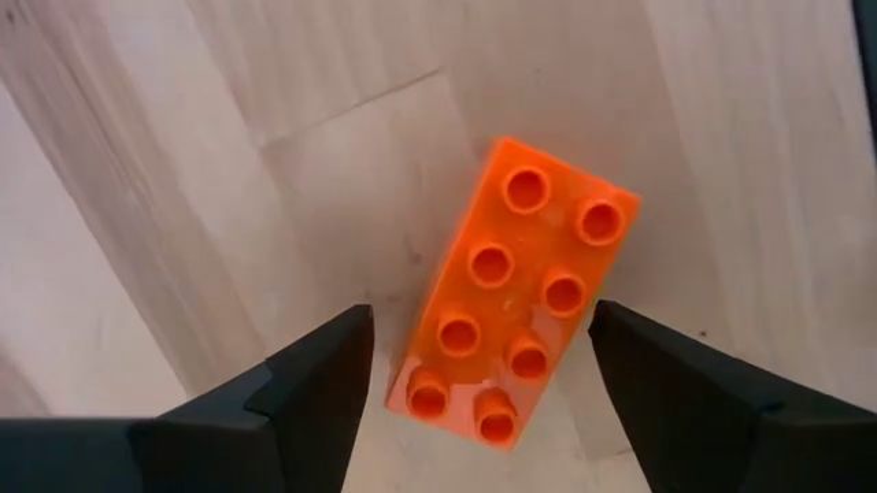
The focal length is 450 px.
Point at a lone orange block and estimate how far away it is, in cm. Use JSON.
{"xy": [513, 295], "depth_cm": 9.3}
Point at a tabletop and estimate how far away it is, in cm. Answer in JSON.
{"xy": [165, 206], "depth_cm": 10.6}
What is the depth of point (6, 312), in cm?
11.1
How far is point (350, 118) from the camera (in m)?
0.104
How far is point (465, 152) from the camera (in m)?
0.106
